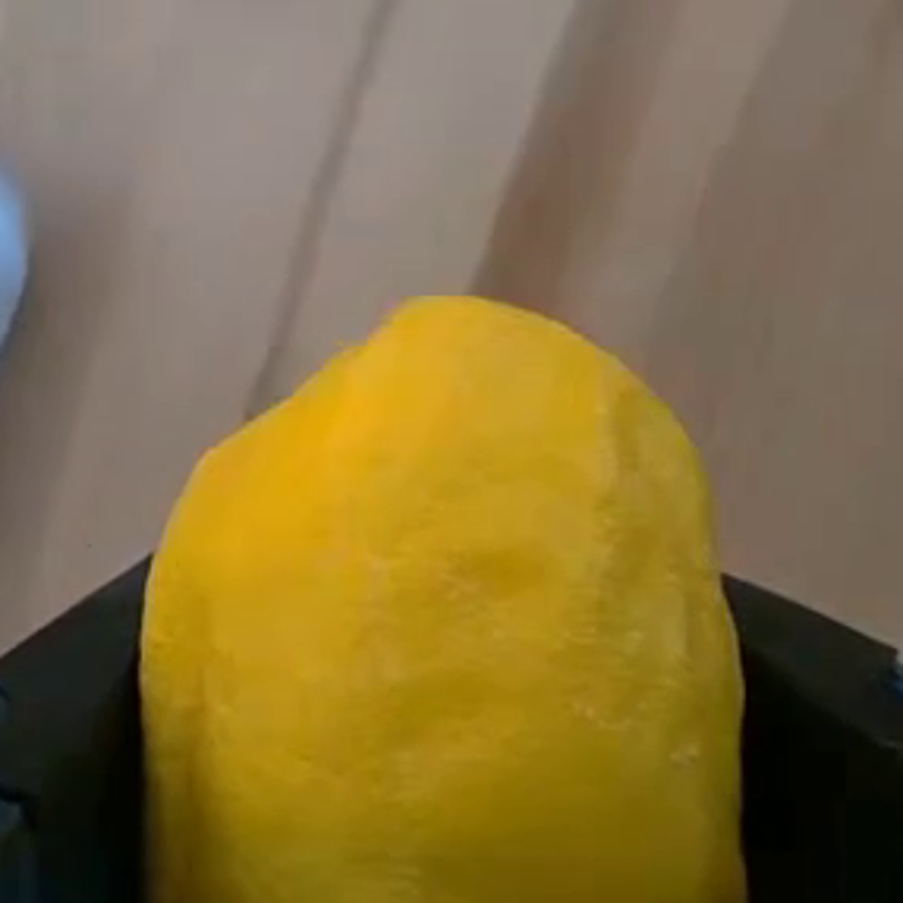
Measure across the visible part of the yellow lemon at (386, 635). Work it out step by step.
Real span ≈ 4.5 cm
Opposite edges: (143, 635), (734, 635)
Span in the image = 734 - 143 = 591 px
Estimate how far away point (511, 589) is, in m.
0.071
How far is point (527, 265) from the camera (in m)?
0.264
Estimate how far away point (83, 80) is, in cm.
27.0
